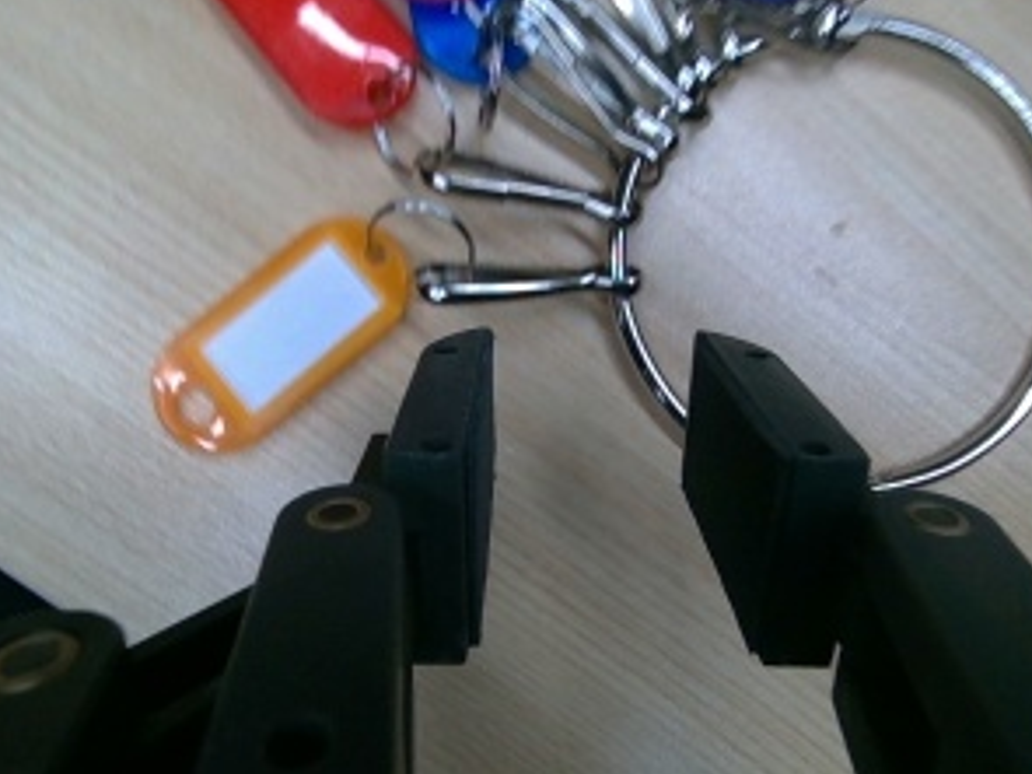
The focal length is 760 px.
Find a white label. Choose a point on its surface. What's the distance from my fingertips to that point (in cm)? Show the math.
Where the fingertips would meet: at (590, 411), depth ≈ 11.2 cm
White label: at (316, 306), depth ≈ 12.4 cm
Ahead = object depth - fingertip depth = 12.4 - 11.2 = 1.2 cm
Right of the fingertips ≈ -4.4 cm
Down from the fingertips ≈ -1.6 cm
Total distance = √(ahead² + right² + down²) = √(1.2² + (-4.4)² + (-1.6)²) = 4.8 cm
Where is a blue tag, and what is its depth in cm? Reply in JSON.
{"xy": [446, 22], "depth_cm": 12.6}
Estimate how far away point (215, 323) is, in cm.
12.4
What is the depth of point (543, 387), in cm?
13.3
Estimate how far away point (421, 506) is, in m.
0.074
